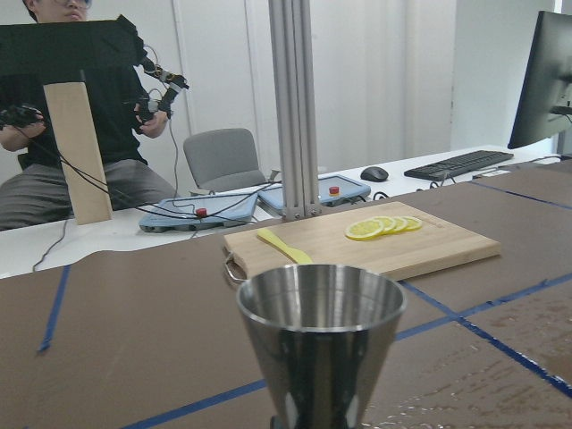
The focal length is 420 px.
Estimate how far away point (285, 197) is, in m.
0.71
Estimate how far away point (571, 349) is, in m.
0.36
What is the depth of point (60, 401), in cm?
35.9
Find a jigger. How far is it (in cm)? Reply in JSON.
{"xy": [320, 322], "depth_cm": 14.7}
